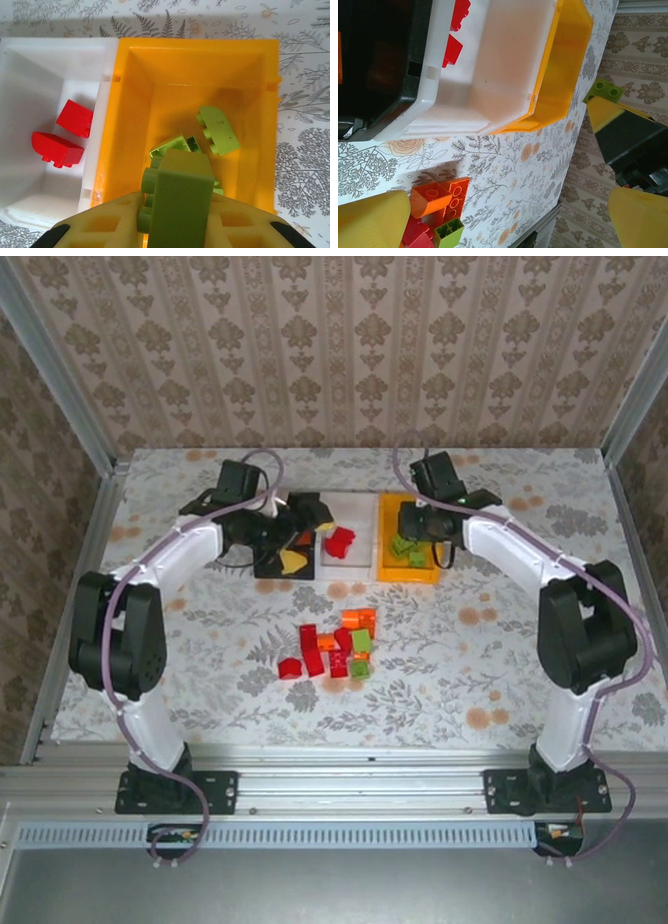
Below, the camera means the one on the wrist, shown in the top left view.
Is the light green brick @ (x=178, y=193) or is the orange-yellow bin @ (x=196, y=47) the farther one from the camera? Looks like the orange-yellow bin.
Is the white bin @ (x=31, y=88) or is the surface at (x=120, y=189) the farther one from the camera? Looks like the white bin @ (x=31, y=88).
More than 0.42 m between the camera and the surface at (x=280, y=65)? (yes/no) No.
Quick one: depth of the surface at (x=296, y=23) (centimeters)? Depth: 21.4 cm.
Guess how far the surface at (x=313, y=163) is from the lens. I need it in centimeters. It's 19.0 cm away.
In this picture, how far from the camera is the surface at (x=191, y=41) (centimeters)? Around 14.8 cm.
